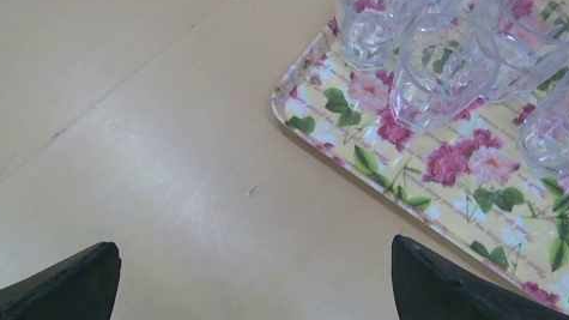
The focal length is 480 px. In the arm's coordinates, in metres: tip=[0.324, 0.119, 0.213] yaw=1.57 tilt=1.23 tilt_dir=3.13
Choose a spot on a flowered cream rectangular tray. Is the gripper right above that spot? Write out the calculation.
Flowered cream rectangular tray: pixel (461, 179)
Where the gripper would land: (258, 313)
Gap right in the picture ≈ 0.152 m
Gap up in the picture ≈ 0.094 m
Picture right, in the arm's axes = (cos(yaw), sin(yaw)) = (cos(1.57), sin(1.57)) = (0.001, 1.000)
Picture up, in the arm's axes = (-sin(yaw), cos(yaw)) = (-1.000, 0.001)
Move = gap right × picture right + gap up × picture up = 0.152 × (0.001, 1.000) + 0.094 × (-1.000, 0.001) = (-0.094, 0.152) m
New position = tip + move = (0.324, 0.119) + (-0.094, 0.152) = (0.230, 0.271) m
Distance to move = √((-0.094)² + 0.152²) = 0.179 m
Lined up (within 0.02 m)? 0.179 ≥ 0.02, so no
